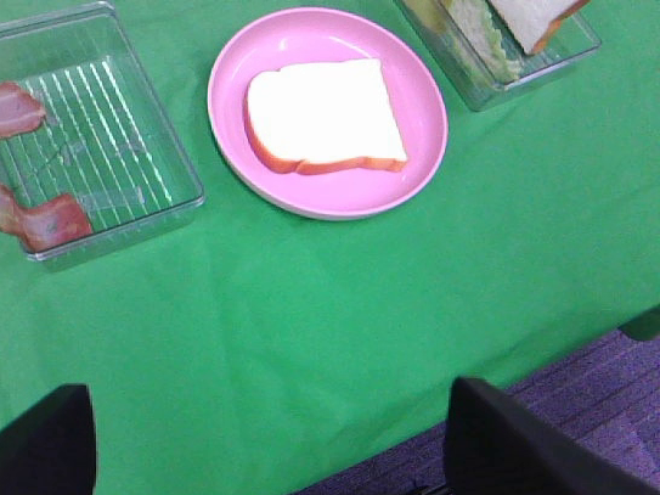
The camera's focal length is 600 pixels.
Looking at this frame, how far are the fingertips from the orange-brown crust at (277,164)?
[A] 39.5 centimetres
[B] 23.3 centimetres
[C] 66.9 centimetres
Answer: [A]
What is the forward (approach-axis) distance from the jaw tips to the bread slice at (317,118)?
[A] 74.2 centimetres
[B] 131.6 centimetres
[C] 41.8 centimetres
Answer: [C]
Is the closest approach of the TCP's axis to the bread slice at (317,118) within 3.1 centimetres?
[A] Yes
[B] No
Answer: [B]
